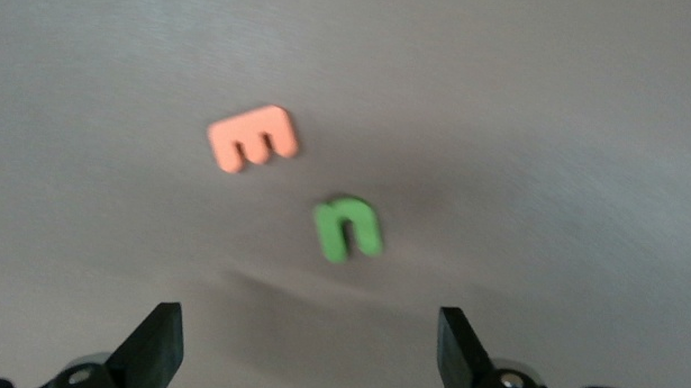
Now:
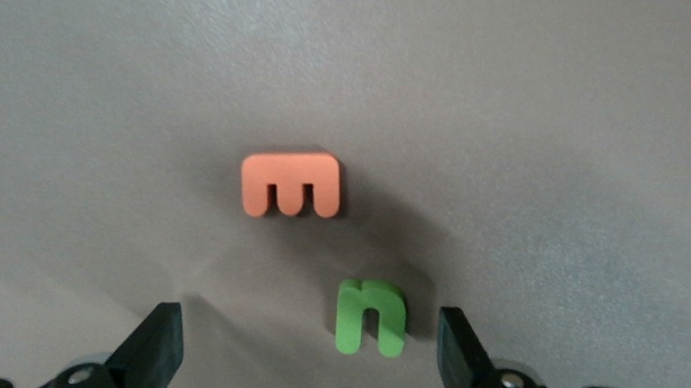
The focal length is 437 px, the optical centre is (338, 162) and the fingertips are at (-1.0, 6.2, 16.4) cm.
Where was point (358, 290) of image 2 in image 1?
[331, 208]
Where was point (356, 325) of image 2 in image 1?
[337, 236]
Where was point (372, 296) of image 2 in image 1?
[343, 210]
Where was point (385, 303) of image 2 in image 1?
[357, 213]
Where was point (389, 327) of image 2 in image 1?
[365, 232]
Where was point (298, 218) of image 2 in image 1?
[267, 165]
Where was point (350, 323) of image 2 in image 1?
[331, 236]
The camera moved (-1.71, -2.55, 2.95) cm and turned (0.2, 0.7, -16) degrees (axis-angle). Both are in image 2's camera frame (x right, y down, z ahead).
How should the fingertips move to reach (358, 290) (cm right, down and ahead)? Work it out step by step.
Match in image 1: (331, 208)
Lens distortion: small
Corrected for the turn = (331, 208) rotated by (-0.2, -0.7, 16) degrees = (313, 205)
Shift in y = 205 - 290 = -85 px
Pixels from centre = 205 - 162 = 43 px
Depth = (focal length · move down - pixels from centre · move ahead) / shift = (437 · (-2.55) - 43 · 2.95) / (-85) = (-1114.35 - 126.85) / (-85) = -1241.2 / (-85) = 14.6 cm
Right of the camera = (x - centre x) · depth / focal length = (358 - 338) · 14.6 / 437 = 0.7 cm
Down from the camera = (y - centre y) · depth / focal length = (290 - 162) · 14.6 / 437 = 4.3 cm
Offset = (right, down, depth) - fingertips = (0.7, 4.3, 14.6) - (-1.0, 6.2, 16.4) = (1.7, -1.9, -1.8) cm
Between the fingers? no
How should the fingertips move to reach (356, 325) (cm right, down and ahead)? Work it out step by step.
Match in image 1: (337, 236)
Lens distortion: small
Corrected for the turn = (337, 236) rotated by (-0.2, -0.7, 16) degrees = (311, 234)
Shift in y = 234 - 325 = -91 px
Pixels from centre = 234 - 162 = 72 px
Depth = (focal length · move down - pixels from centre · move ahead) / shift = (437 · (-2.55) - 72 · 2.95) / (-91) = (-1114.35 - 212.4) / (-91) = -1326.75 / (-91) = 14.6 cm
Right of the camera = (x - centre x) · depth / focal length = (356 - 338) · 14.6 / 437 = 0.6 cm
Down from the camera = (y - centre y) · depth / focal length = (325 - 162) · 14.6 / 437 = 5.4 cm
Offset = (right, down, depth) - fingertips = (0.6, 5.4, 14.6) - (-1.0, 6.2, 16.4) = (1.6, -0.8, -1.8) cm
Between the fingers? yes
